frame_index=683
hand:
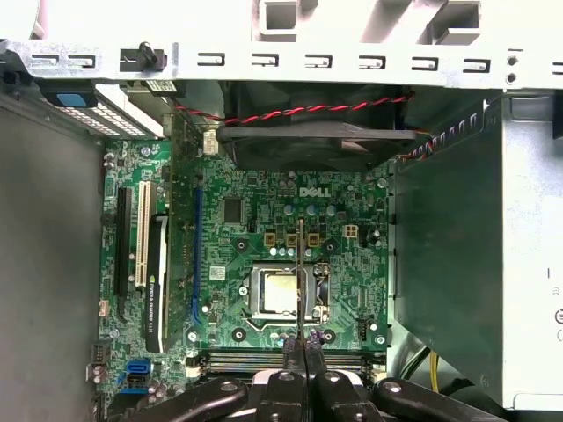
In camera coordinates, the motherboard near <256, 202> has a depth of 29.9 centimeters.
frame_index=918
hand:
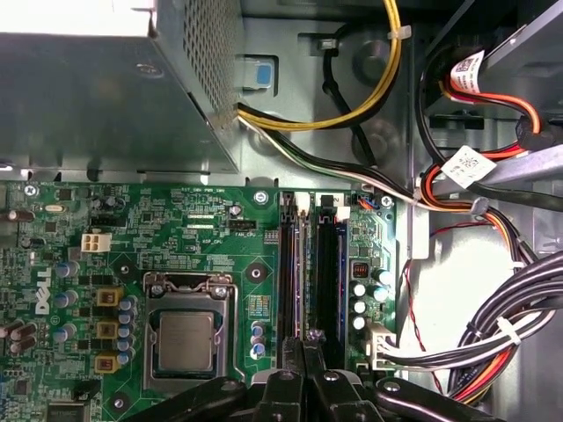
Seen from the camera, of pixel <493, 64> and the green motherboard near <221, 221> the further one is the green motherboard near <221, 221>.
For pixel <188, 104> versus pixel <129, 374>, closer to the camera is pixel <188, 104>.
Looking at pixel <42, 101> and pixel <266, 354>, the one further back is pixel <266, 354>.
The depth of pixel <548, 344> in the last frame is 21.9 centimeters.
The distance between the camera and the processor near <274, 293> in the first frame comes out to 28.9 centimeters.
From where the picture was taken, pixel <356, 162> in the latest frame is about 21.4 centimeters away.
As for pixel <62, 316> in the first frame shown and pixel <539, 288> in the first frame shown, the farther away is pixel <62, 316> in the first frame shown.
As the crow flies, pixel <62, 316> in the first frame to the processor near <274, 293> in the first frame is 15.9 centimeters.
